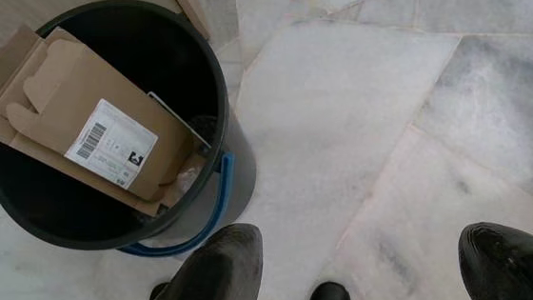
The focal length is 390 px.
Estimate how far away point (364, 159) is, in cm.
67.7
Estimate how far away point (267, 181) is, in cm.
68.6
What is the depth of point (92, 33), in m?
0.477
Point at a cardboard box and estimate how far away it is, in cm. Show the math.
Pixel: (72, 113)
Endpoints: (64, 173), (114, 70)
Size in the image = √((114 − 64)² + (173 − 70)²) = 114 px
Physical size ≈ 14.3 cm
Distance = focal length × physical size ÷ size in the image = 390 × 14.3 ÷ 114 = 48.9 cm
